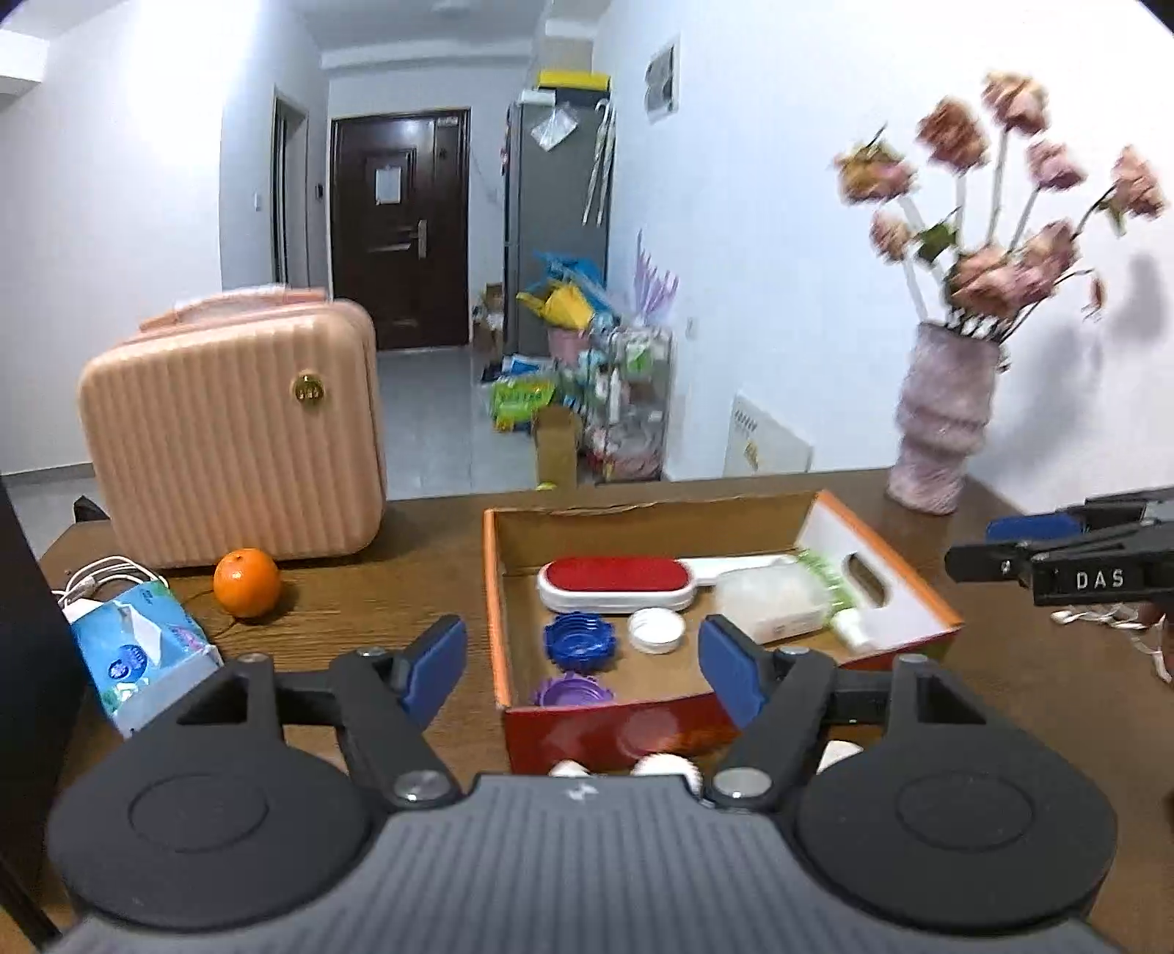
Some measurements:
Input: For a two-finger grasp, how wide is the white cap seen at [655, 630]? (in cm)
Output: 4.5 cm
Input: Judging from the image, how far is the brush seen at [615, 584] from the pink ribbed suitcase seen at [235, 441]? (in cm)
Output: 35.4 cm
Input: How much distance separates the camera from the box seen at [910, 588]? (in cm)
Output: 38.2 cm
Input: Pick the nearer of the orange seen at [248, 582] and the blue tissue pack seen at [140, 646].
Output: The blue tissue pack
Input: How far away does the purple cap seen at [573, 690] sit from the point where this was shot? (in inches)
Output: 13.7 in
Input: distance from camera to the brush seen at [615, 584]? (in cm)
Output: 44.4 cm
